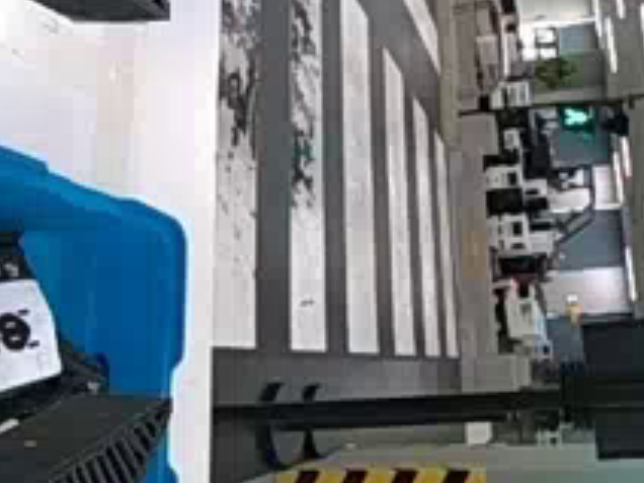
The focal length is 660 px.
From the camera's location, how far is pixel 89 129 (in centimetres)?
60.3

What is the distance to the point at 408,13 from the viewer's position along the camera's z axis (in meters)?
5.727

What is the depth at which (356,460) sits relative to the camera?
8.806 ft

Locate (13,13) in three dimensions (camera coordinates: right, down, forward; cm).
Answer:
(-23.5, -17.6, 53.1)

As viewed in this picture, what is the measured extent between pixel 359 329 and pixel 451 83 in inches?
163.88

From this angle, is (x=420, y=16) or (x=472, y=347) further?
(x=472, y=347)

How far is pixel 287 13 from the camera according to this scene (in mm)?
3069

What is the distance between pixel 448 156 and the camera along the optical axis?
707.8 cm

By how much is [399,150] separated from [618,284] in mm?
5127

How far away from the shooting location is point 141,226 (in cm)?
55.1

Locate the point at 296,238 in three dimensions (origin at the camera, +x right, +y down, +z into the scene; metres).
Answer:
(-0.104, -0.016, 2.973)

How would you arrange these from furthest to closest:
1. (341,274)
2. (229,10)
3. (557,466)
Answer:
(341,274), (229,10), (557,466)

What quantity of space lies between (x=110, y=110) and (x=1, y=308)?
9.76 inches

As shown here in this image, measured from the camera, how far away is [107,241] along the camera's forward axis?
22.17 inches

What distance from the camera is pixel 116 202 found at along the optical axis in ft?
1.701

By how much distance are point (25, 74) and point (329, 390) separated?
283.4 centimetres

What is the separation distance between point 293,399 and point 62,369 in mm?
2354

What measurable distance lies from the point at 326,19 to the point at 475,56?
15.547 ft

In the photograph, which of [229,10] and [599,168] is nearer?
[229,10]

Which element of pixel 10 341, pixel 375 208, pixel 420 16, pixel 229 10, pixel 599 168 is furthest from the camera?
pixel 599 168

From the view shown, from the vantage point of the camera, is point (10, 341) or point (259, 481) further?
point (259, 481)

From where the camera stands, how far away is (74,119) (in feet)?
1.920

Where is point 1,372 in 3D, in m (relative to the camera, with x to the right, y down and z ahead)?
(-0.189, 0.077, 0.426)
